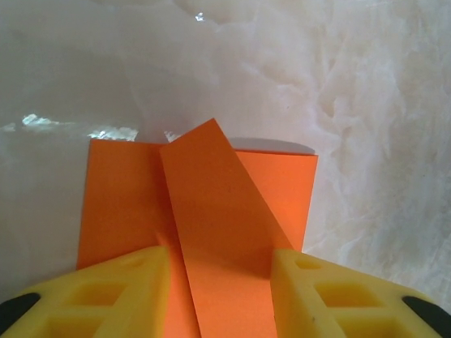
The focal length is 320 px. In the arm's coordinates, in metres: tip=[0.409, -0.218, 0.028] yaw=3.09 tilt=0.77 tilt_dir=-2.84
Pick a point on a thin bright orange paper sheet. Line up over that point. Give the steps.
Thin bright orange paper sheet: pixel (126, 214)
Where the gripper would land: (208, 254)
Error right in the image ≈ -0.022 m
Error up in the image ≈ 0.019 m
Image right, in the arm's axes = (cos(yaw), sin(yaw)) = (cos(3.09), sin(3.09)) = (-0.999, 0.052)
Image up, in the arm's axes = (-sin(yaw), cos(yaw)) = (-0.052, -0.999)
Move = error right * image right + error up * image up = -0.022 * (-0.999, 0.052) + 0.019 * (-0.052, -0.999) = (0.021, -0.020) m
Goal = tip + move = (0.409, -0.218) + (0.021, -0.020) = (0.430, -0.238) m
Length of the move = sqrt(0.021^2 + (-0.020)^2) = 0.029 m
Lined up already (within 0.02 m)? 0.029 >= 0.02, so no
